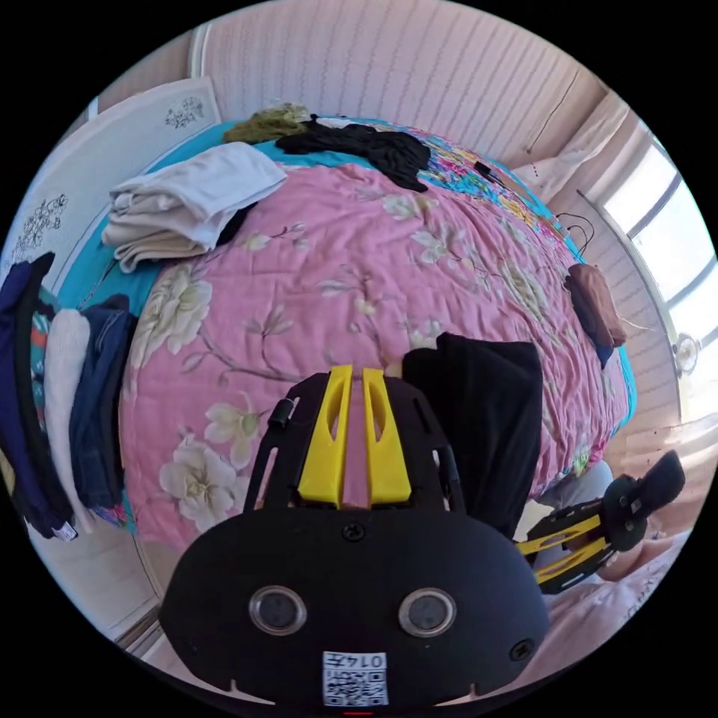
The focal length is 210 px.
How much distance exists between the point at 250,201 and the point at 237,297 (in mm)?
170

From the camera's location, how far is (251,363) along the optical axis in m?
0.23

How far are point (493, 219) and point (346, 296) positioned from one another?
23.55 inches

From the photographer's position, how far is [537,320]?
38.6 centimetres

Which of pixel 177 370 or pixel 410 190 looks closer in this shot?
pixel 177 370

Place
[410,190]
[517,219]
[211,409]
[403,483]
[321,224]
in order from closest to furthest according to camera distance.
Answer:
[403,483]
[211,409]
[321,224]
[410,190]
[517,219]

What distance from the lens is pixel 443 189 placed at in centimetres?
50.9

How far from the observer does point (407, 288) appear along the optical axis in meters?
0.32

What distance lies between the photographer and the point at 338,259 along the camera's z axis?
1.016 feet

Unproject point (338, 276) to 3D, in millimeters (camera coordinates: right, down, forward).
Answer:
(-34, -135, 299)

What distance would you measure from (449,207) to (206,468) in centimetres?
72.2

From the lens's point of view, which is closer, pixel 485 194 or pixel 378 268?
pixel 378 268

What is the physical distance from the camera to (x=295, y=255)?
11.85 inches

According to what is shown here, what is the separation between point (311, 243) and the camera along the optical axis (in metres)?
0.31

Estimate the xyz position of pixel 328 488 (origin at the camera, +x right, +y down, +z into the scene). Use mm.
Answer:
(-10, 39, 61)

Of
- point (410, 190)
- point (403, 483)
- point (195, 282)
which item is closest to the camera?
point (403, 483)

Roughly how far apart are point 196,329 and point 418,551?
0.32 metres

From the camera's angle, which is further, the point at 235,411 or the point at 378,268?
the point at 378,268

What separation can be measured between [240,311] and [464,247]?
0.47 metres

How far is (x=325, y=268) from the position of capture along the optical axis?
300mm

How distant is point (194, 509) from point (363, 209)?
57.1cm

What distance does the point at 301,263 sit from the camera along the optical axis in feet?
0.98

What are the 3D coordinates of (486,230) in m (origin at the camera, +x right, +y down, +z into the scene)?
(0.343, -0.370, 0.442)
